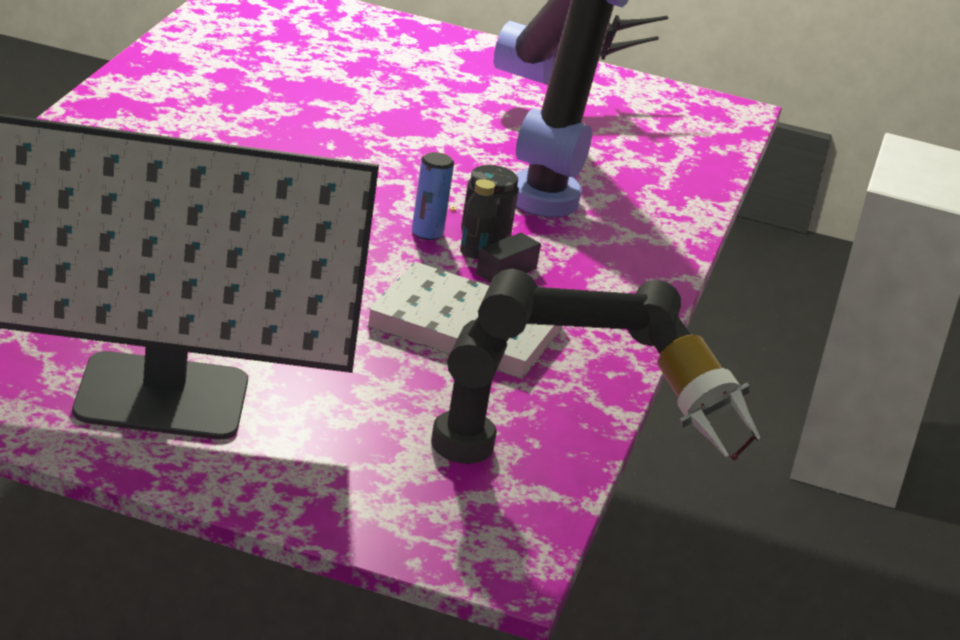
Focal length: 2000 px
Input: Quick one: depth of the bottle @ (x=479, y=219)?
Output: 3.13 m
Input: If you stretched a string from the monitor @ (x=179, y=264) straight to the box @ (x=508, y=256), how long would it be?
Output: 0.65 m
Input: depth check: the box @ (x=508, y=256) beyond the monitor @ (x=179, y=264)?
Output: Yep
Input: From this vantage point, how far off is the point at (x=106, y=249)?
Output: 2.59 m
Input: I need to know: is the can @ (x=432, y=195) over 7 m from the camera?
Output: Nope
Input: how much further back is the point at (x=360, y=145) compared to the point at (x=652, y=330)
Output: 0.75 m
